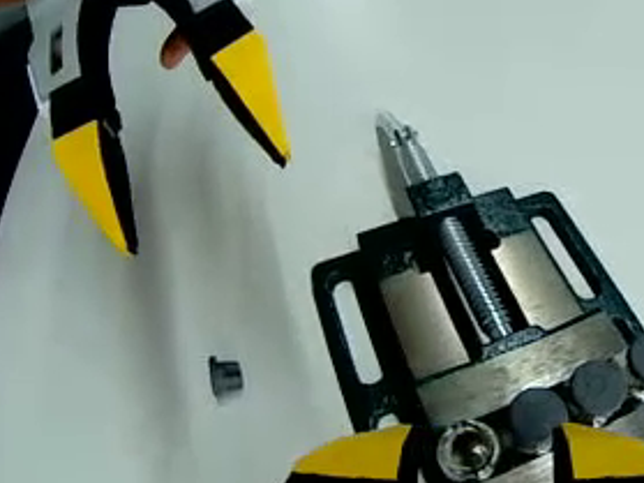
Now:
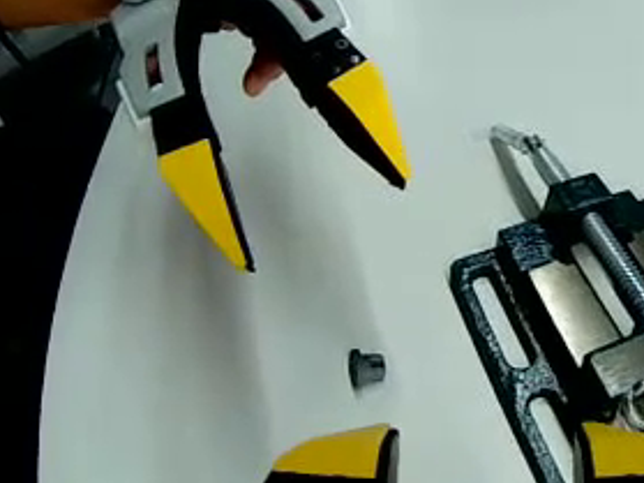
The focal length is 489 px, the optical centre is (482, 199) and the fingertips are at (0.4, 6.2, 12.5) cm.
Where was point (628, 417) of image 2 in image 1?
[445, 458]
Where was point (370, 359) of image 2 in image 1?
[226, 366]
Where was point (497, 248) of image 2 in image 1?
[357, 252]
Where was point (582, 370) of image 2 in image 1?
[414, 399]
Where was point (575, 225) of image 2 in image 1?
[432, 230]
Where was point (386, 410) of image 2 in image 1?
[247, 423]
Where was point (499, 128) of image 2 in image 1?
[384, 115]
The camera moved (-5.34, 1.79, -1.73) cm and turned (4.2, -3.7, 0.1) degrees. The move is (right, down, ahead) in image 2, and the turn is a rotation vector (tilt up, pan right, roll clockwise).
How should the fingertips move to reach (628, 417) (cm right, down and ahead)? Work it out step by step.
In image 1: (445, 458)
Lens distortion: too large to triangulate
Depth ~ 15.3 cm
Right of the camera ~ 5.1 cm
Down from the camera ~ 7.6 cm
From the fingertips = (right, down, depth) - fingertips = (5.1, 7.6, 15.3) - (0.4, 6.2, 12.5) = (4.7, 1.4, 2.8) cm
Would the fingertips close on that exact spot? no
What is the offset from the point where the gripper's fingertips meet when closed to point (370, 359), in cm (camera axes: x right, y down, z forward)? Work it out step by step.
In image 1: (226, 366)
Lens distortion: too large to triangulate
Depth ~ 21.0 cm
Right of the camera ~ -5.1 cm
Down from the camera ~ 7.2 cm
From the fingertips = (right, down, depth) - fingertips = (-5.1, 7.2, 21.0) - (0.4, 6.2, 12.5) = (-5.5, 1.0, 8.5) cm
Would the fingertips close on that exact spot? no
